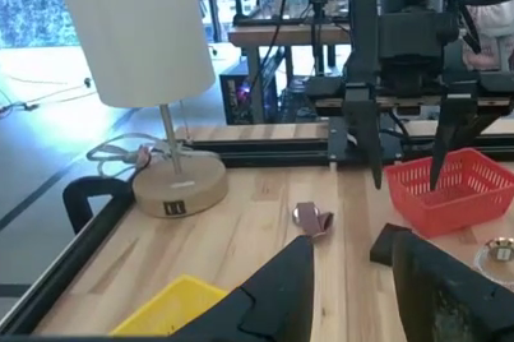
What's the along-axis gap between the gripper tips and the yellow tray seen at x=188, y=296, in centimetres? roughly 24.1 centimetres
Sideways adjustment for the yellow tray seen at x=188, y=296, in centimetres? 14.0 centimetres left
